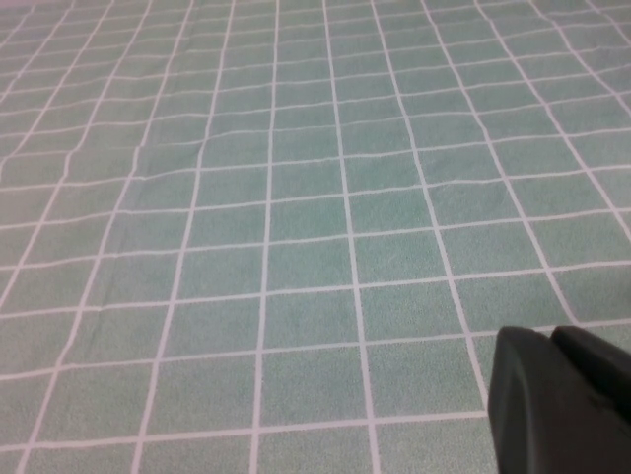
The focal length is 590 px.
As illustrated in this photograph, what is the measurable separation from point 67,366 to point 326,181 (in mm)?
175

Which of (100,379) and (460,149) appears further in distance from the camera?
(460,149)

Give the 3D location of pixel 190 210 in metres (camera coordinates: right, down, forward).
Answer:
(-0.071, -0.020, 0.352)

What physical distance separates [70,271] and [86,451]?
11.4cm

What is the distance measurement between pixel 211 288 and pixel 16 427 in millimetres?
104

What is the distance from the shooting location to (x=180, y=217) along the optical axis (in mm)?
347

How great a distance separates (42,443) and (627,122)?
0.364m

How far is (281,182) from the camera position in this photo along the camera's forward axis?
1.190 ft

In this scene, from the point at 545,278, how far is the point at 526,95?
0.570 ft

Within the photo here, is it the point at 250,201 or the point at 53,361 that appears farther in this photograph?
the point at 250,201

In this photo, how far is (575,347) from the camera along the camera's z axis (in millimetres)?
101

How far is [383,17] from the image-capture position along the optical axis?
0.529 m

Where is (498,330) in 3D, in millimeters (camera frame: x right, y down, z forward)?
(82, 38, 263)

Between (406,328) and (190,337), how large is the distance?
100mm

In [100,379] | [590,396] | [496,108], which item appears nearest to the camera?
[590,396]

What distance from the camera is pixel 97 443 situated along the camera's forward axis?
9.57 inches

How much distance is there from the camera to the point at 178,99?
0.456m

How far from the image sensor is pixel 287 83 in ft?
1.498

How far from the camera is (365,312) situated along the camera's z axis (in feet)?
0.915

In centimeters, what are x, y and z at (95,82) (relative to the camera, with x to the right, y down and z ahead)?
(-17.8, -13.4, 49.4)

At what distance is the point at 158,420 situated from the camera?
24.8 centimetres

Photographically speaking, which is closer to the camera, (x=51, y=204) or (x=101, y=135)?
(x=51, y=204)

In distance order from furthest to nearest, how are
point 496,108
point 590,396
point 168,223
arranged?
point 496,108, point 168,223, point 590,396
